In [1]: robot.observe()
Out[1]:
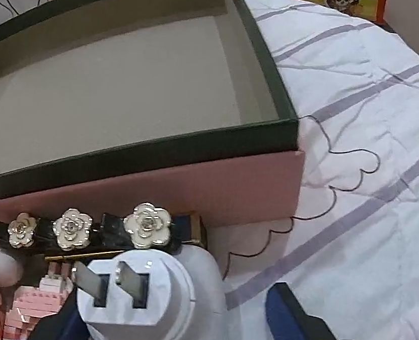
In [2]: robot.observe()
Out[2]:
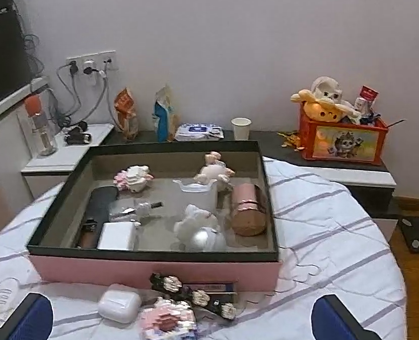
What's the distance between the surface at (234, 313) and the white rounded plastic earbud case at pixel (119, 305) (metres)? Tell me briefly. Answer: It's about 0.116m.
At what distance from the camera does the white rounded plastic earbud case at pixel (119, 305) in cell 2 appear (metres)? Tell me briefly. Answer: Estimated at 0.281m.
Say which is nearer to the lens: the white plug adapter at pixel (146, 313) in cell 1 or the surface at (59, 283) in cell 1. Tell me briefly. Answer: The white plug adapter at pixel (146, 313) in cell 1, I think.
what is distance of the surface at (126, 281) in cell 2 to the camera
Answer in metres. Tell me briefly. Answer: It's about 0.312m away.
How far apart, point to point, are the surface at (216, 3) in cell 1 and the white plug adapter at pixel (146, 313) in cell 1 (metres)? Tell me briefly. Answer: It comes to 0.276m.
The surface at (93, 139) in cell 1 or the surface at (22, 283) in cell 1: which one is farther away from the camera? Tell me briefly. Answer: The surface at (93, 139) in cell 1.
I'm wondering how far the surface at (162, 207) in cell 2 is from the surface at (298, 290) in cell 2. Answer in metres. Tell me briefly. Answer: The distance is about 0.220m.
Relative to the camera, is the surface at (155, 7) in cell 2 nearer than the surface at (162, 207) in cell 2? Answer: no
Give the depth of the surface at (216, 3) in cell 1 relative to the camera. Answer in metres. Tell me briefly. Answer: Close to 0.266m.
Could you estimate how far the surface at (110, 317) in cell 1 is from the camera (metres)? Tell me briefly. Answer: 0.074m from the camera.
